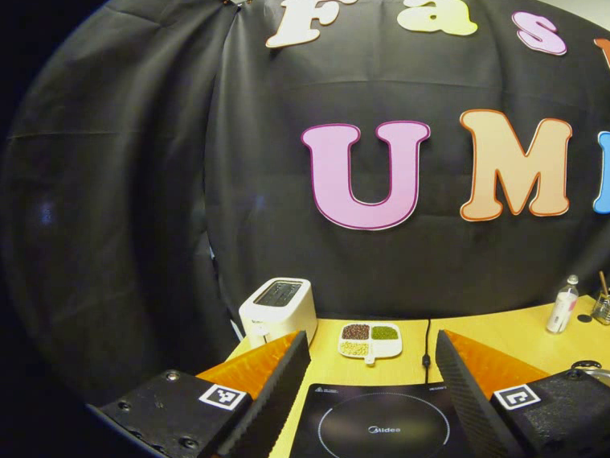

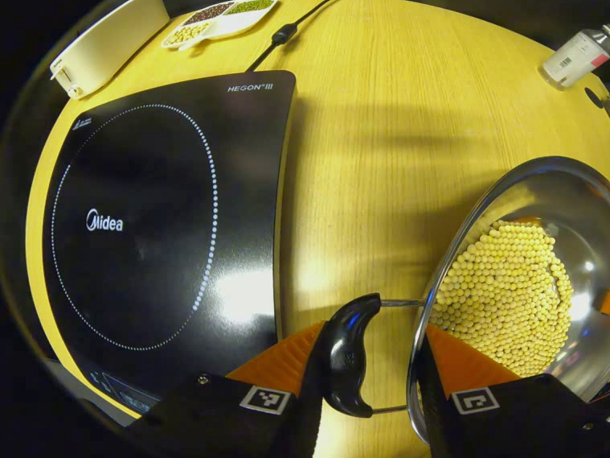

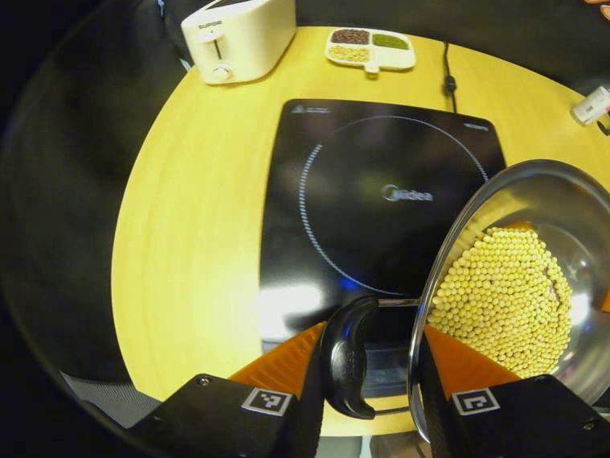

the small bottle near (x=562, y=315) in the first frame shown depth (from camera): 345 mm
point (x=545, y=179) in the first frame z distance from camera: 408 mm
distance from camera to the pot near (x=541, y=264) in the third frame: 152 mm
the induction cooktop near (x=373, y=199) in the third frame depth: 225 mm
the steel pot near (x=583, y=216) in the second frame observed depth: 116 mm
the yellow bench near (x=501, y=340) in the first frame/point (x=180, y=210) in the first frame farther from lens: Point (x=180, y=210) in the first frame
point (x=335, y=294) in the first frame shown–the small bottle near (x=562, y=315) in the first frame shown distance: 619 mm
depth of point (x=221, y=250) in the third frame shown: 264 mm
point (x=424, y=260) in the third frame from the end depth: 579 mm
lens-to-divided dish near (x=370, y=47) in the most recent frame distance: 324 mm
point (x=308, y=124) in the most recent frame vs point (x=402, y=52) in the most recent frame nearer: Point (x=308, y=124) in the most recent frame
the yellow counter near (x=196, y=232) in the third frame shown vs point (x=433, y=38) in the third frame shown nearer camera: The yellow counter near (x=196, y=232) in the third frame shown
